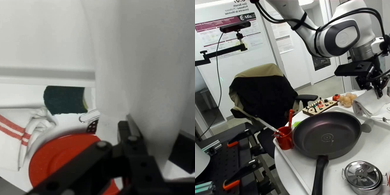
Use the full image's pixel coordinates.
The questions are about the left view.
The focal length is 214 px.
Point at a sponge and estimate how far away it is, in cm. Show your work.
Pixel: (64, 99)
Opposite edges: (44, 100), (84, 98)
Size in pixels = √((84 − 44)² + (100 − 98)²) = 40 px
Real size ≈ 6.9 cm
Distance from the camera = focal length × real size / size in pixels = 214 × 6.9 / 40 = 36.9 cm
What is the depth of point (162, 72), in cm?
12.5
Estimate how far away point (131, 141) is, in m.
0.121
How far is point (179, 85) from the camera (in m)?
0.125
